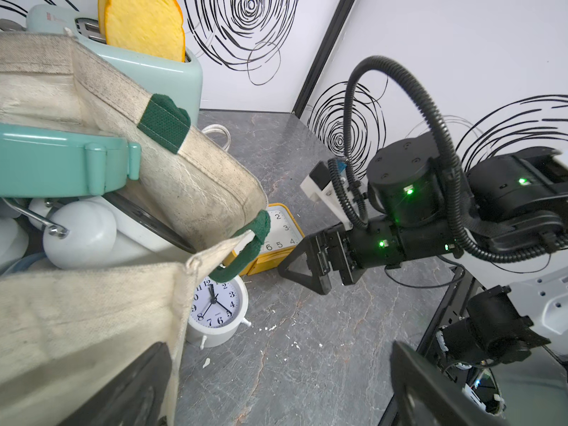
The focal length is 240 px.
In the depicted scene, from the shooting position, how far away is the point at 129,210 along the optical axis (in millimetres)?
199

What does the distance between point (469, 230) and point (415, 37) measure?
2.124 ft

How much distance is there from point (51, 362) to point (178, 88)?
0.394 m

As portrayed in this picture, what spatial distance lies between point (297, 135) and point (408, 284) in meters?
0.522

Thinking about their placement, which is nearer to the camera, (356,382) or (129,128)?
(129,128)

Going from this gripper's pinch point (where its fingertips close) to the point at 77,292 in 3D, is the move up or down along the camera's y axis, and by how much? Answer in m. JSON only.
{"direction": "up", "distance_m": 0.022}

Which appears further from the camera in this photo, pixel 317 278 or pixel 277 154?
pixel 277 154

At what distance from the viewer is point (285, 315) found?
362 mm

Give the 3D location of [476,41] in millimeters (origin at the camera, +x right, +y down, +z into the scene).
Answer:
(446, -373, 562)

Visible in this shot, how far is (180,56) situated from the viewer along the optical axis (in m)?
0.396

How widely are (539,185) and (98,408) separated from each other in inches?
12.13

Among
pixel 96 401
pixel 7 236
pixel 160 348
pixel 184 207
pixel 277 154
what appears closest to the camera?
pixel 96 401

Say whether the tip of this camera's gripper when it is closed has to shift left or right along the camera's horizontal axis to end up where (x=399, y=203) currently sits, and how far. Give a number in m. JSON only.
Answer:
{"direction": "right", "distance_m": 0.104}

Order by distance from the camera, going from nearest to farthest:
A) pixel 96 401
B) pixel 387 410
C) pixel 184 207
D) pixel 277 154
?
pixel 96 401, pixel 184 207, pixel 387 410, pixel 277 154

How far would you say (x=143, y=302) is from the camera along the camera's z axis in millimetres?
109

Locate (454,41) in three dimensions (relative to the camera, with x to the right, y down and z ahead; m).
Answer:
(0.414, -0.392, 0.590)

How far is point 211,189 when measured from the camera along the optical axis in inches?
9.69

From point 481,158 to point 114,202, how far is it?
0.759m

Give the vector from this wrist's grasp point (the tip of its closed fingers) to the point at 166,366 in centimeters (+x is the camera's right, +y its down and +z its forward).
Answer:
(-4.4, 0.4, -0.4)

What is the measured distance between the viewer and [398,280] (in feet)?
1.727

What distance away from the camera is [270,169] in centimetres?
59.9

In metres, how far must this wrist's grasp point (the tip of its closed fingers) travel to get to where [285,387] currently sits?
0.258

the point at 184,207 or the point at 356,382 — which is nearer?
the point at 184,207

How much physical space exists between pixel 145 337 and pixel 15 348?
4.6cm

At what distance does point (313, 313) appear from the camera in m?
0.384

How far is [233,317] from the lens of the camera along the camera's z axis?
0.295 metres

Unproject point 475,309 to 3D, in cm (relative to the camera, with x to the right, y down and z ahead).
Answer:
(31.3, 14.8, 39.4)
